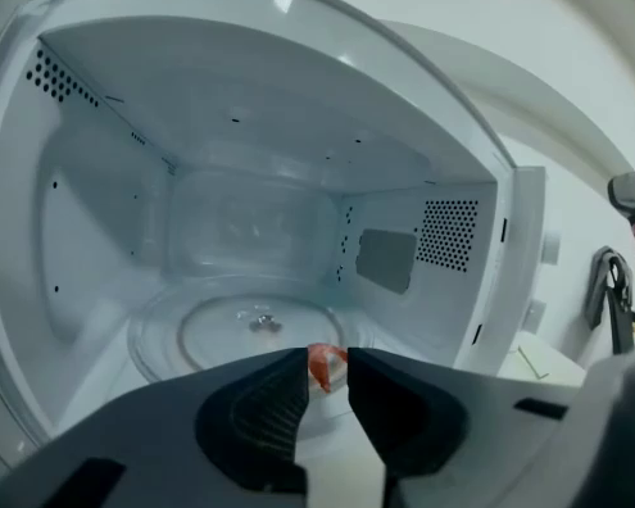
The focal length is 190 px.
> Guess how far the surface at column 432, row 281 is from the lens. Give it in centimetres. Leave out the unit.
18.2
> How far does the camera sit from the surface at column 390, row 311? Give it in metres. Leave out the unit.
0.236
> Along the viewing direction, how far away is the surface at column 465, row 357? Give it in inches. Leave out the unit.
6.1
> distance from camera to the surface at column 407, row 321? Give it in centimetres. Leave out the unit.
21.0
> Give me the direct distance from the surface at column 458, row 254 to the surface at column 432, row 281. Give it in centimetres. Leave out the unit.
4.0
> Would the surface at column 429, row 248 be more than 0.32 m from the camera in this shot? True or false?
False
